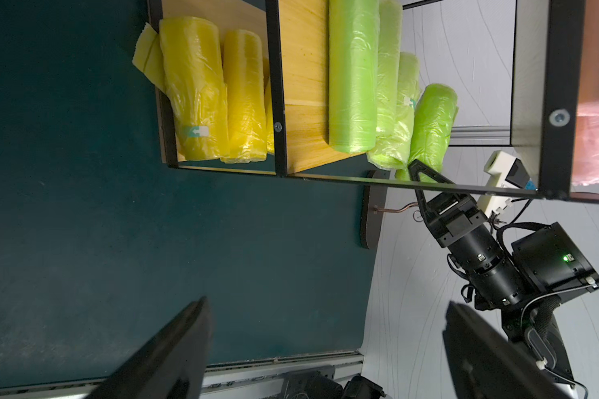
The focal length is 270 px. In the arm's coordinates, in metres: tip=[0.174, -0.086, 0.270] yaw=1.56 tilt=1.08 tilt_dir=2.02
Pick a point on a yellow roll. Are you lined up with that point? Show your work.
Yellow roll: pixel (195, 86)
Where the gripper would land, going straight down: (61, 218)
Gap right in the image ≈ 0.081 m
Gap up in the image ≈ 0.110 m
Image right, in the arm's axes = (cos(yaw), sin(yaw)) = (cos(1.56), sin(1.56)) = (0.011, 1.000)
Image up, in the arm's axes = (-sin(yaw), cos(yaw)) = (-1.000, 0.011)
Move = gap right × image right + gap up × image up = 0.081 × (0.011, 1.000) + 0.110 × (-1.000, 0.011) = (-0.109, 0.082) m
Goal = tip + move = (0.174, -0.086) + (-0.109, 0.082) = (0.065, -0.004) m
Distance to move = √((-0.109)² + 0.082²) = 0.136 m
Lined up (within 0.02 m)? 0.136 ≥ 0.02, so no
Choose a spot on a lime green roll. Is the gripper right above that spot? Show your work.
Lime green roll: pixel (435, 115)
Where the gripper would land, going straight down: (61, 218)
Gap right in the image ≈ 0.310 m
Gap up in the image ≈ 0.095 m
Image right, in the arm's axes = (cos(yaw), sin(yaw)) = (cos(1.56), sin(1.56)) = (0.011, 1.000)
Image up, in the arm's axes = (-sin(yaw), cos(yaw)) = (-1.000, 0.011)
Move = gap right × image right + gap up × image up = 0.310 × (0.011, 1.000) + 0.095 × (-1.000, 0.011) = (-0.092, 0.311) m
Goal = tip + move = (0.174, -0.086) + (-0.092, 0.311) = (0.082, 0.225) m
Distance to move = √((-0.092)² + 0.311²) = 0.324 m
Lined up (within 0.02 m)? 0.324 ≥ 0.02, so no
